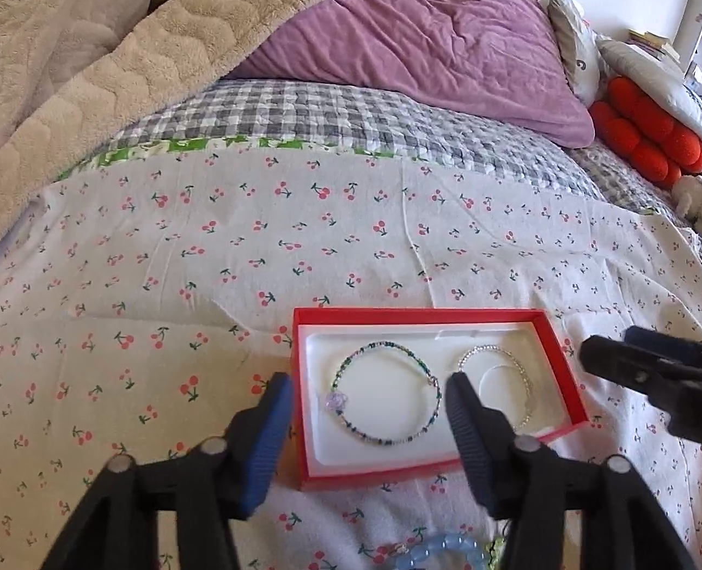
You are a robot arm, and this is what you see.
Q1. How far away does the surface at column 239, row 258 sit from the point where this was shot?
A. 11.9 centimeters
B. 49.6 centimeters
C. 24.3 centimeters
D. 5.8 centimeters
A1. C. 24.3 centimeters

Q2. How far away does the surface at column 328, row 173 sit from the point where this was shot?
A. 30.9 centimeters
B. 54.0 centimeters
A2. A. 30.9 centimeters

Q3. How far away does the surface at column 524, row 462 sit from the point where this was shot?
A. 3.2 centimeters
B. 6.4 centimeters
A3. B. 6.4 centimeters

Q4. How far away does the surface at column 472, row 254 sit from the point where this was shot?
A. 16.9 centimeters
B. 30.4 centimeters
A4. B. 30.4 centimeters

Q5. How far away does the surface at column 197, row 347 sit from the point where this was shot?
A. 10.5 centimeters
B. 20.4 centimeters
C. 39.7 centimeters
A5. B. 20.4 centimeters

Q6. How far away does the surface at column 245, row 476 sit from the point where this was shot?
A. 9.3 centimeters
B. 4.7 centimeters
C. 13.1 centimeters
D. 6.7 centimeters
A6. D. 6.7 centimeters

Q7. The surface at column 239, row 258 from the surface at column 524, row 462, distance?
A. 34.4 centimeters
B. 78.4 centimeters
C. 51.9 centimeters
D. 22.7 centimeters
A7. D. 22.7 centimeters

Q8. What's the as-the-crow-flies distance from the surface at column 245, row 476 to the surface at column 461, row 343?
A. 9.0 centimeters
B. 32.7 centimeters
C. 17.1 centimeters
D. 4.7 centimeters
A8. C. 17.1 centimeters

